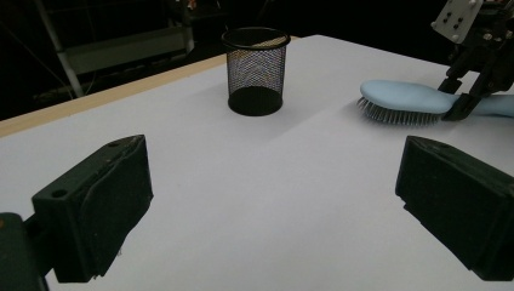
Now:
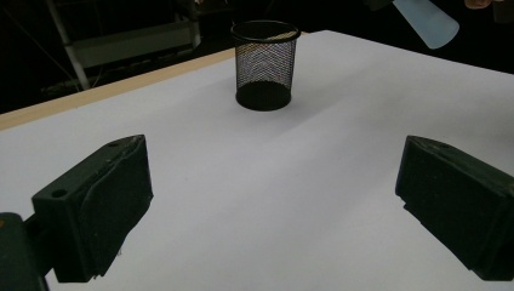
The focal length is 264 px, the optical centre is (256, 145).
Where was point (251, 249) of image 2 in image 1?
[244, 251]
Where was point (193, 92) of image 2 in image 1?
[186, 98]
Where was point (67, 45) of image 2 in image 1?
[59, 52]
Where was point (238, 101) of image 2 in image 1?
[230, 106]
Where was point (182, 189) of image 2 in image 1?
[176, 195]
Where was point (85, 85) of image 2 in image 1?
[78, 92]
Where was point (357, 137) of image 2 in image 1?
[347, 140]
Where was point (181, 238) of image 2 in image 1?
[175, 242]
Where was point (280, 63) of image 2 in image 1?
[271, 69]
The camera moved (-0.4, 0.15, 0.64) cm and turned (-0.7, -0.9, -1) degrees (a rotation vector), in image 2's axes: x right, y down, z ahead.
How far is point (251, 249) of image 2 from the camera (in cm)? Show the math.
Same point in image 1: (244, 251)
Lens distortion: small
Without the rotation = (244, 251) rotated by (0.7, 0.9, 1) degrees = (246, 247)
Disparity in x = 246 - 251 = -5 px, too small to triangulate
Estimated depth: about 21.0 cm
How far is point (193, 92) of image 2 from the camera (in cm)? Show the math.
Same point in image 1: (186, 98)
Lens distortion: small
Without the rotation = (186, 98) rotated by (0.7, 0.9, 1) degrees = (191, 94)
Disparity in x = 191 - 193 = -2 px, too small to triangulate
Estimated depth: about 41.3 cm
